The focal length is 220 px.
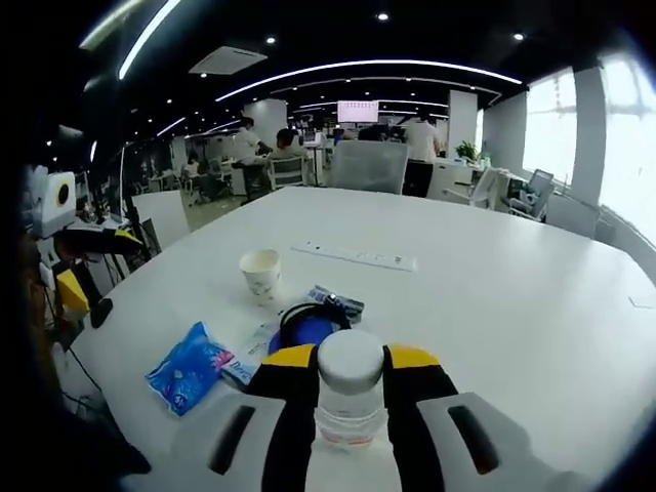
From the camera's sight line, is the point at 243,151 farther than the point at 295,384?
Yes

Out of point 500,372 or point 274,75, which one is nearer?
point 500,372

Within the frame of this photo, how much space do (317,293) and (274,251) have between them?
10.5 centimetres

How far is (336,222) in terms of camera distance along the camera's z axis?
69.3 cm

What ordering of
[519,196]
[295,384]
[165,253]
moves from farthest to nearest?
[519,196] → [165,253] → [295,384]

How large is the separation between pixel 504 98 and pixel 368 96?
368.1 centimetres

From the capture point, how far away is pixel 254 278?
1.058 ft

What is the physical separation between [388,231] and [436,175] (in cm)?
250.9

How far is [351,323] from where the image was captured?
0.33 m

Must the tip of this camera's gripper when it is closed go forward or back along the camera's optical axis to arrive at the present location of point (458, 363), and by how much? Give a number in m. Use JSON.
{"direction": "forward", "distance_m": 0.127}

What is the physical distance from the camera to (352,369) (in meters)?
0.09

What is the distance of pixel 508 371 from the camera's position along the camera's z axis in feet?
0.73

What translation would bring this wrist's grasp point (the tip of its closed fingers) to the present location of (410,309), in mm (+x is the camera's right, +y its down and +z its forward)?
(99, 47, 233)

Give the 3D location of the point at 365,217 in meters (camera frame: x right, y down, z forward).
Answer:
(0.060, -0.110, 0.725)

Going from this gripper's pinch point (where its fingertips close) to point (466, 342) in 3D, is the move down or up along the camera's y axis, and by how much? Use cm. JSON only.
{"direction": "down", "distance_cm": 9.0}

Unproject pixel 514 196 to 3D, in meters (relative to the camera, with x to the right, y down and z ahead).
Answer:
(2.082, -0.681, 2.076)

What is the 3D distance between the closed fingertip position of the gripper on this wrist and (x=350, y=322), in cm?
21.1

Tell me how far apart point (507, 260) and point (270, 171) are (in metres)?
3.02

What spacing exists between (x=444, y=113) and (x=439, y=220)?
19.764ft

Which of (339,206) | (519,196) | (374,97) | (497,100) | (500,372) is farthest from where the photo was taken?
(374,97)

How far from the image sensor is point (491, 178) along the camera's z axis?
67.22 inches

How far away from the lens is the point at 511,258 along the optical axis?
48.8cm

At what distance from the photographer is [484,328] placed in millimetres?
304

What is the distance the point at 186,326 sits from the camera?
301mm

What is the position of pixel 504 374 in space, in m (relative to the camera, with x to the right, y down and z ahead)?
(0.233, 0.184, 0.219)

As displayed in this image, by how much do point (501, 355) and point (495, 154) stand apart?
525.6 cm

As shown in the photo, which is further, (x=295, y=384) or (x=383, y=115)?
(x=383, y=115)
